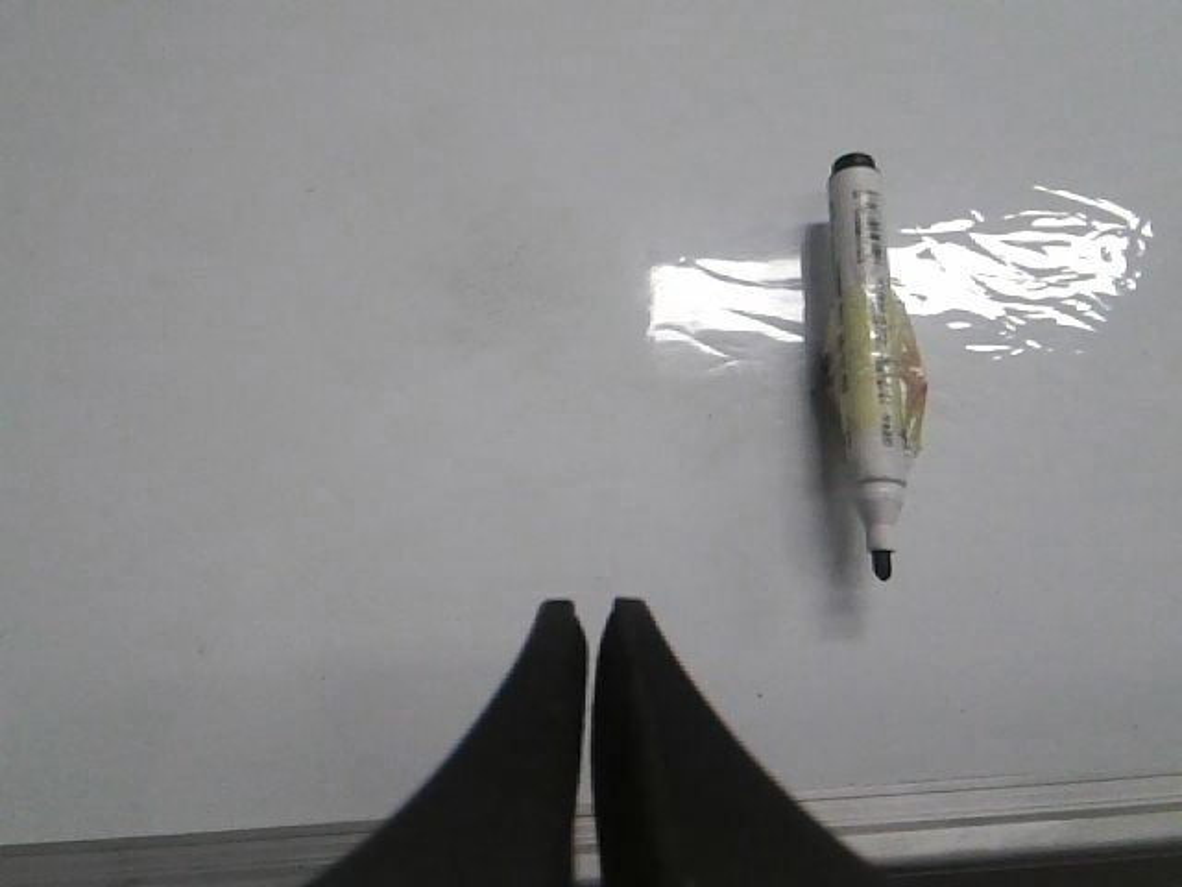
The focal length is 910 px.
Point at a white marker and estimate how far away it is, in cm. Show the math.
Position in the image: (872, 355)
Endpoints: (827, 375), (917, 355)
Apparent size = √((917 − 827)² + (375 − 355)²) = 92 px
Physical size ≈ 2.6 cm
Depth = focal length × physical size ÷ apparent size = 910 × 2.6 ÷ 92 = 25.7 cm
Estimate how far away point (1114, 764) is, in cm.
23.4
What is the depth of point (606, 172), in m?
0.306
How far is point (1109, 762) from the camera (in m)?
0.235
